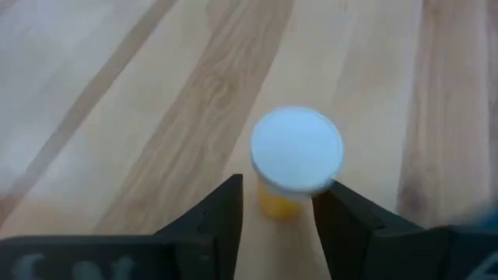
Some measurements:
distance gripper fingertips→the amber medicine bottle, in cm? Roughly is fine.
About 4 cm.

